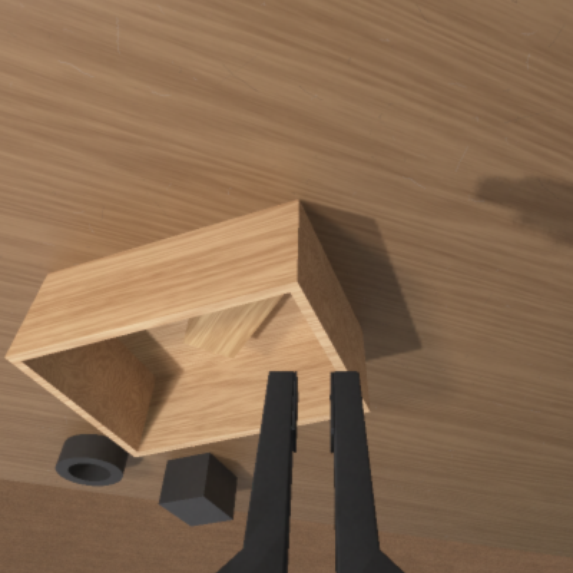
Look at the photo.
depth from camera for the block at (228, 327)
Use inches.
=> The depth of the block at (228, 327) is 11.3 inches.
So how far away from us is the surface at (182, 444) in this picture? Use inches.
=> The camera sees the surface at (182, 444) at a depth of 12.4 inches.
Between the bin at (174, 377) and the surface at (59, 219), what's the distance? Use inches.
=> In the real scene, the bin at (174, 377) and the surface at (59, 219) are separated by 5.2 inches, point to point.
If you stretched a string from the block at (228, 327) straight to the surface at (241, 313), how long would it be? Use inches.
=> A straight line from the block at (228, 327) to the surface at (241, 313) would be 0.6 inches long.
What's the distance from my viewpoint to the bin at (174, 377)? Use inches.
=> Looking through the camera, the bin at (174, 377) is about 13.8 inches away.
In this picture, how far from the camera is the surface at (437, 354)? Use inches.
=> The estimated depth of the surface at (437, 354) from the camera is 13.3 inches.
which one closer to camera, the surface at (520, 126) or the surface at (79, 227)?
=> Weighing the surface at (520, 126) against the surface at (79, 227) for camera distance, the nearer is the surface at (520, 126).
